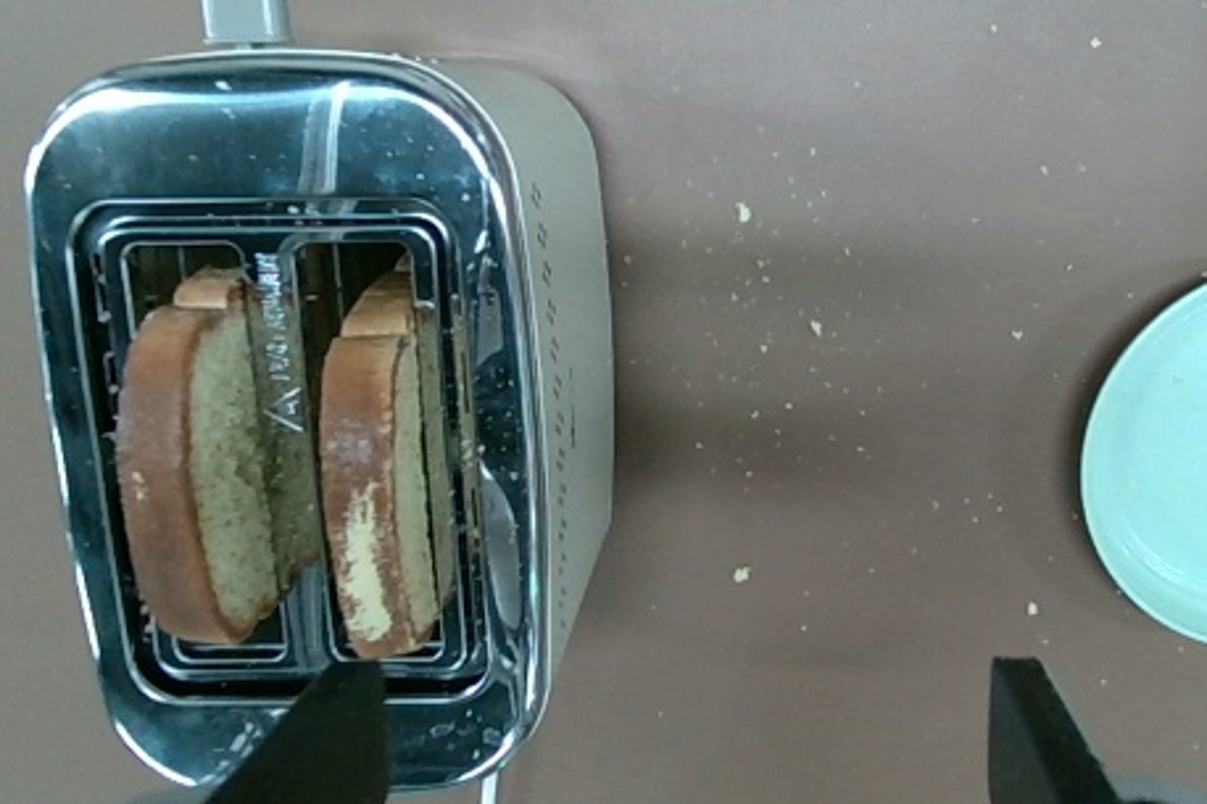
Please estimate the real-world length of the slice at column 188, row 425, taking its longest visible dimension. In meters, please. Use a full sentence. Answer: The longest measurement of the slice at column 188, row 425 is around 0.097 m.
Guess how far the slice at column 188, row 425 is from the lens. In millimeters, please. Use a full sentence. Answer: The z-distance from the camera to the slice at column 188, row 425 is 272 mm.
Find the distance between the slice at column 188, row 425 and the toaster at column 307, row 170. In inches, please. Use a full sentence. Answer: The segment joining the slice at column 188, row 425 and the toaster at column 307, row 170 has a length of 3.1 in.
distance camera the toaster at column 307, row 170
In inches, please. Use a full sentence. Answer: The camera is separated from the toaster at column 307, row 170 by 11.8 in.
